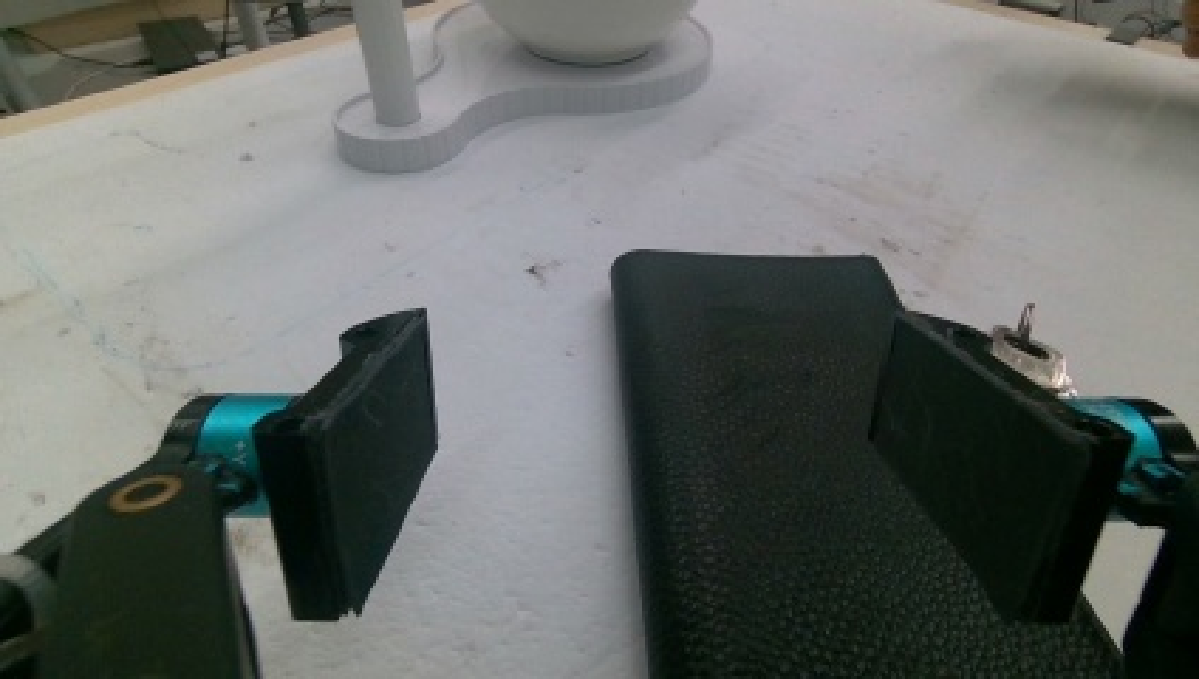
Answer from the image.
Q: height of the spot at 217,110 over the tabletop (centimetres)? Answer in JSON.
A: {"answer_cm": 0.0}
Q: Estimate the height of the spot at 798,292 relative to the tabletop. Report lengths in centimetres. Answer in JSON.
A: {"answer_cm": 1.5}
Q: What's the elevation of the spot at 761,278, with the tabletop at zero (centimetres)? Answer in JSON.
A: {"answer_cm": 1.5}
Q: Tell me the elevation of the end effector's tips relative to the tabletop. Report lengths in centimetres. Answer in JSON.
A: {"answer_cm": 5.4}
